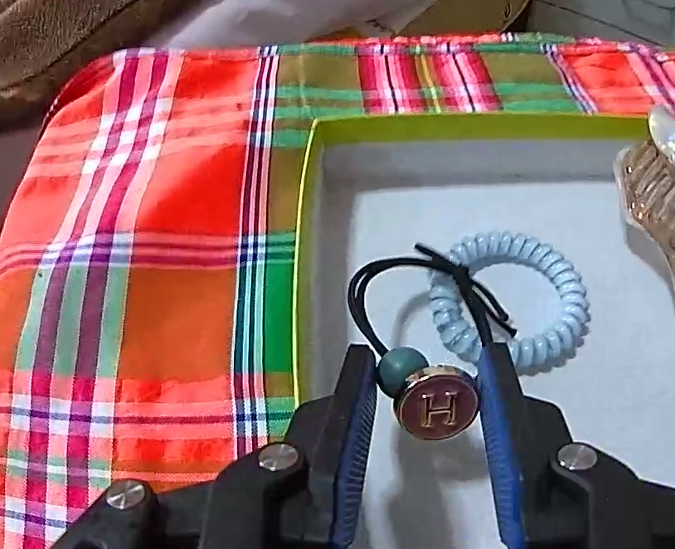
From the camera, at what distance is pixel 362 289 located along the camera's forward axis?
0.570ft

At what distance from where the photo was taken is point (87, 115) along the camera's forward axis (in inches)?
9.18

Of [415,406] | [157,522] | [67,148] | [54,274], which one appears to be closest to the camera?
[157,522]

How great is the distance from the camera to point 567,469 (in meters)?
0.07

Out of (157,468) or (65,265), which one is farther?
(65,265)

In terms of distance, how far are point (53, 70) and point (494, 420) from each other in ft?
1.18

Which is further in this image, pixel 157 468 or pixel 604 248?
pixel 604 248

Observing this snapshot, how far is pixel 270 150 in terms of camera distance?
0.688 feet

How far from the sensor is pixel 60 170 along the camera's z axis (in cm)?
21.6

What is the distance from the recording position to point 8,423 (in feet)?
0.48

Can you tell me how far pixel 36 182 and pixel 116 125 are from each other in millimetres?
49

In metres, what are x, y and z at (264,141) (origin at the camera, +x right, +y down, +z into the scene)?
(-0.032, -0.056, 0.211)

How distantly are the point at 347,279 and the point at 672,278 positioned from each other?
117mm

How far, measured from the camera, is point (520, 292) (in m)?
0.17

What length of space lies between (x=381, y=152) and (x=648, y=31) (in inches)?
30.41

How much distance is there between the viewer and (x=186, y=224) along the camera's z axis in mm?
189

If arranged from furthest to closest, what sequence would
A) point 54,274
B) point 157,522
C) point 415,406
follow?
point 54,274, point 415,406, point 157,522

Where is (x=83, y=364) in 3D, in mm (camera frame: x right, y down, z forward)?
(-89, 32, 160)

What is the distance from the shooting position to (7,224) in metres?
0.20

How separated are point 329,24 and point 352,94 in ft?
0.80

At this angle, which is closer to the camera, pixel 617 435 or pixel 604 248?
pixel 617 435

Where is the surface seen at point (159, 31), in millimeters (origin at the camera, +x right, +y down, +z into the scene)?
(-143, -178, 342)

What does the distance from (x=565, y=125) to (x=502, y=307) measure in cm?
7.8
